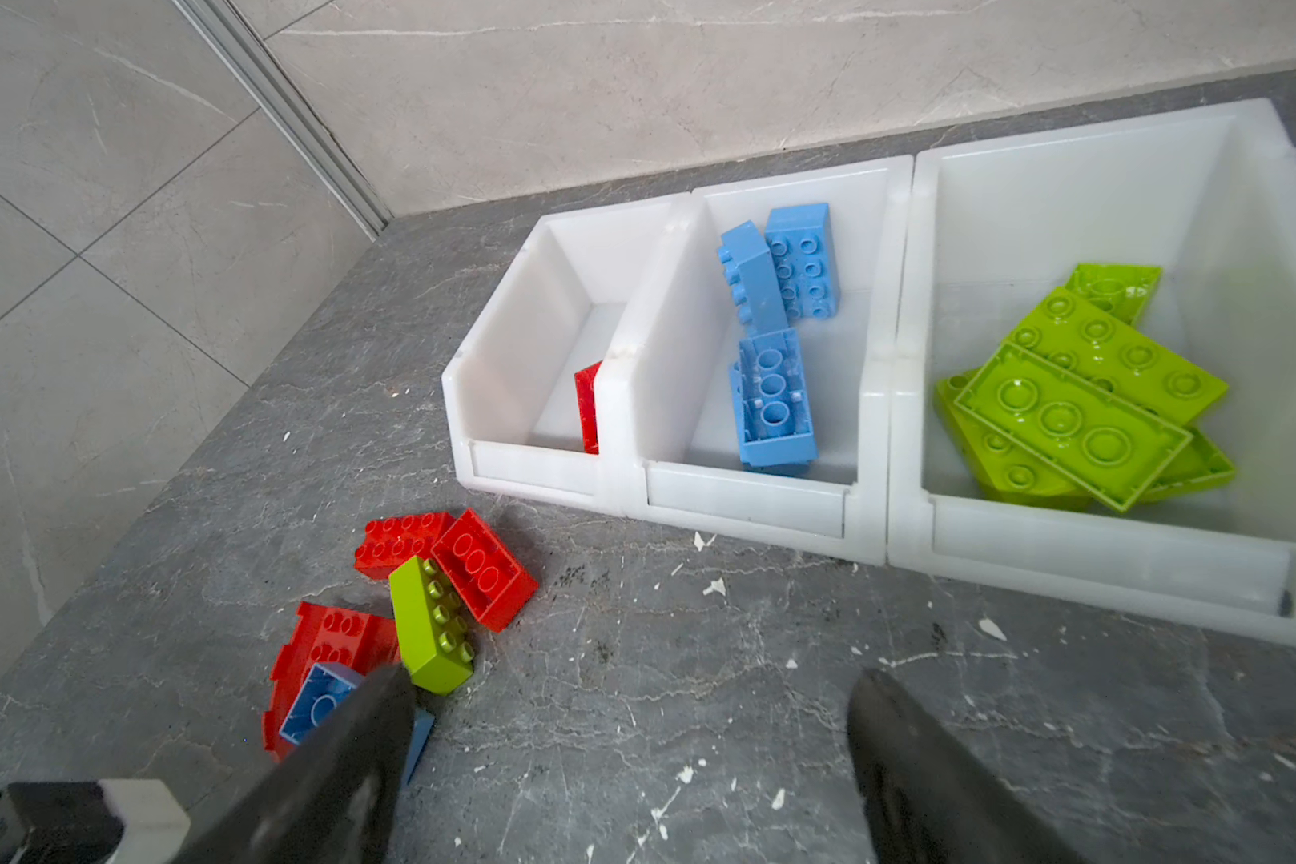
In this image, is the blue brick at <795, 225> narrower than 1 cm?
nope
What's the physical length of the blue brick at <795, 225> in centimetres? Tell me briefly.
Roughly 6.2 cm.
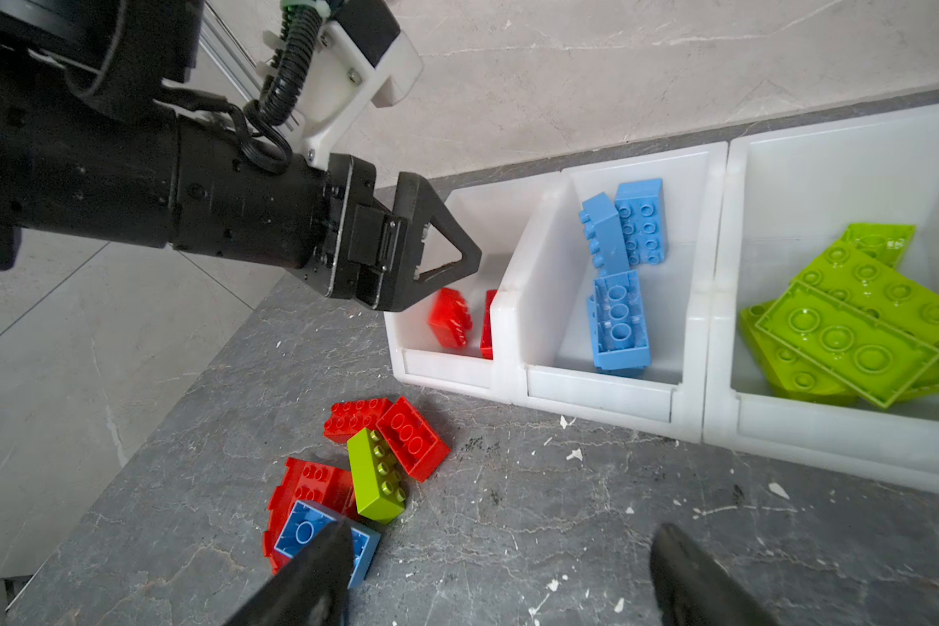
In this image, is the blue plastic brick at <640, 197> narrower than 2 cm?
nope
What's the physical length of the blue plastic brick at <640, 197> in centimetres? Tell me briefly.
Roughly 6.3 cm.
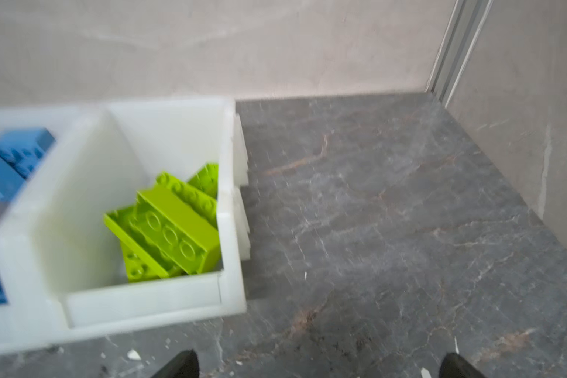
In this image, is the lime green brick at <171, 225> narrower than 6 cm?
yep
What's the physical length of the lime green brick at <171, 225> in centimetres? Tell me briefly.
Roughly 7.0 cm.
